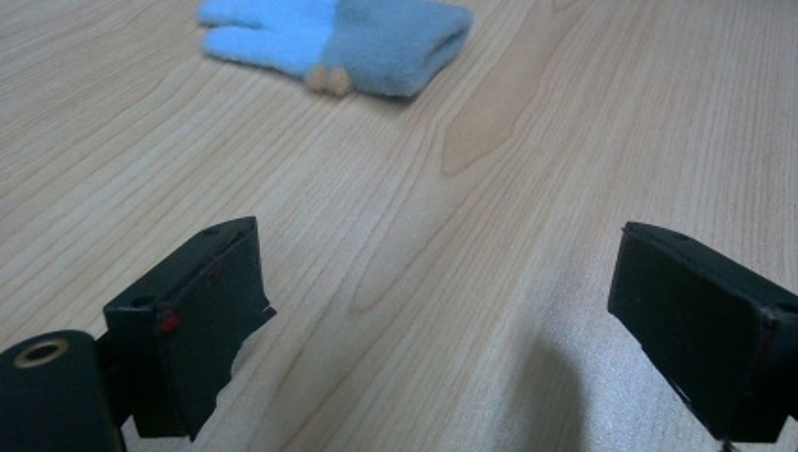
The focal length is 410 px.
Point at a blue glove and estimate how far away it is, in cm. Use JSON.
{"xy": [369, 46], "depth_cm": 16.2}
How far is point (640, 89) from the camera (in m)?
0.172
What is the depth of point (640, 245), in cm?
8.2
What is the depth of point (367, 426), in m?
0.099
